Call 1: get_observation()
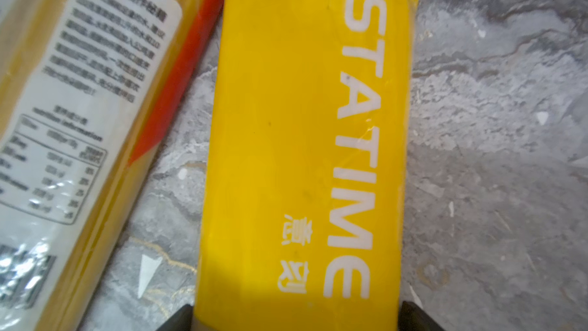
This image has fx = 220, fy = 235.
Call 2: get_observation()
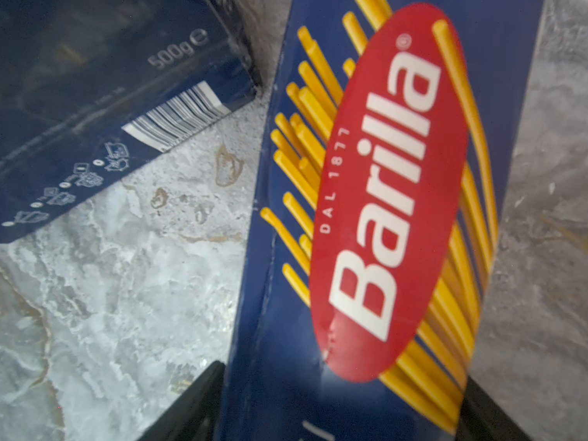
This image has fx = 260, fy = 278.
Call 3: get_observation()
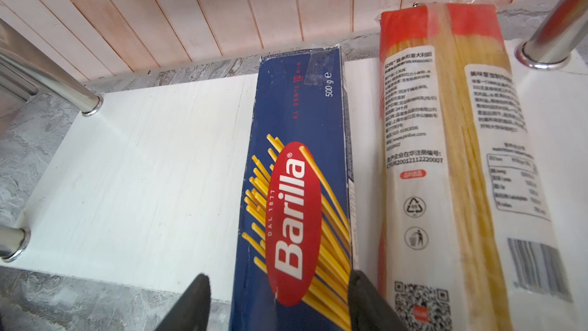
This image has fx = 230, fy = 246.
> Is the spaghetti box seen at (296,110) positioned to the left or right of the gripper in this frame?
right
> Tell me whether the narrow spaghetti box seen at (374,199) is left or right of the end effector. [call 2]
right
